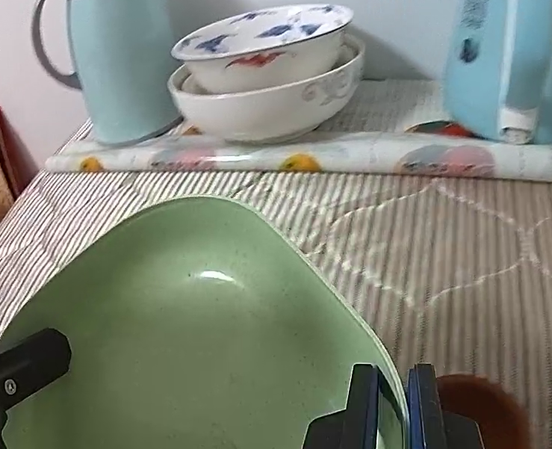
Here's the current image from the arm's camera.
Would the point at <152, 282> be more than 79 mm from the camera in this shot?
yes
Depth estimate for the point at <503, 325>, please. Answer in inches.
It's 10.1 in away.
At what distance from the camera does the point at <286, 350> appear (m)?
Its depth is about 0.145 m.
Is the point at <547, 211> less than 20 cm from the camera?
no
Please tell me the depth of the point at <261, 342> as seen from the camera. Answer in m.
Somewhere near 0.151 m.
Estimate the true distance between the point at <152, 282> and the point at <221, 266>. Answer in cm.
Roughly 3.0 cm in a straight line.
